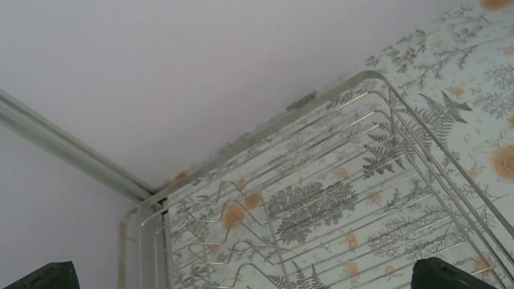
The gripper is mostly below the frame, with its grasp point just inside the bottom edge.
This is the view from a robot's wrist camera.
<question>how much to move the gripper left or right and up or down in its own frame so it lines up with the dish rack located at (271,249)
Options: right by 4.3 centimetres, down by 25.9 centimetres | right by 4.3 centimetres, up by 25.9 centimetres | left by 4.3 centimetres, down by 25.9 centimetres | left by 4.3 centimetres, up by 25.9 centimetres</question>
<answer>right by 4.3 centimetres, down by 25.9 centimetres</answer>
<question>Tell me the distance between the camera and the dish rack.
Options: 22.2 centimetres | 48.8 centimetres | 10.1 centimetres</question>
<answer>48.8 centimetres</answer>
